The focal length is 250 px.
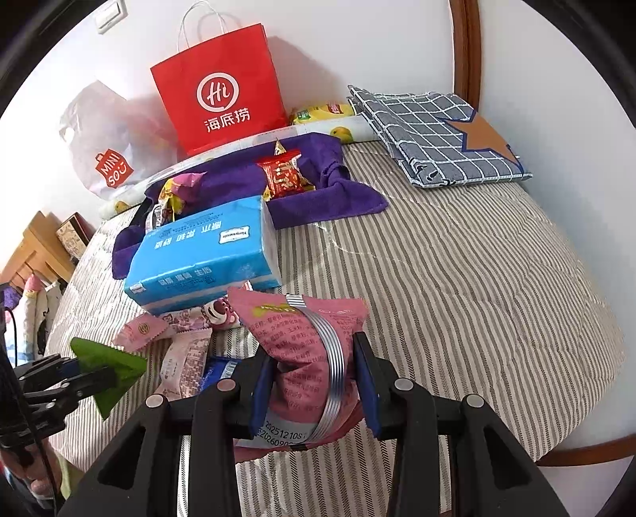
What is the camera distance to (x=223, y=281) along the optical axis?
0.21 metres

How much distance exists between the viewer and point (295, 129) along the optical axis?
1.271 ft

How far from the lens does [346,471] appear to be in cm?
12.9

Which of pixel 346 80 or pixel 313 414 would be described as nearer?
pixel 313 414

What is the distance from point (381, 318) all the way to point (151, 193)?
451 millimetres

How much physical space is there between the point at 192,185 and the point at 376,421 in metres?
0.35

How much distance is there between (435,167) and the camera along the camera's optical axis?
0.914ft

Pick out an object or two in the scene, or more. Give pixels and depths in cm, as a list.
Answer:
- pink snack bag (306, 358): 9.3 cm

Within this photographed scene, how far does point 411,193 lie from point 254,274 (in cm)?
22.6

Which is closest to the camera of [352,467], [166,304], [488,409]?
[488,409]

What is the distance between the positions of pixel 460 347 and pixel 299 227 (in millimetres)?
210

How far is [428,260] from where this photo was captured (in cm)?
22.5

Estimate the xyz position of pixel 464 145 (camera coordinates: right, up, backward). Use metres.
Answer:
(0.258, 0.224, -0.318)

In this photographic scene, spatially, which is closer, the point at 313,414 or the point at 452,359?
the point at 313,414

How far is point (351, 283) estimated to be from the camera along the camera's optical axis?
0.22 metres

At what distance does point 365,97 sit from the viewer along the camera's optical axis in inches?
13.80

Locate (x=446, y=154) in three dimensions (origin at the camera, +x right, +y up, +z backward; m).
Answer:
(0.202, 0.186, -0.301)

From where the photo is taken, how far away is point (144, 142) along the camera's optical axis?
363 mm
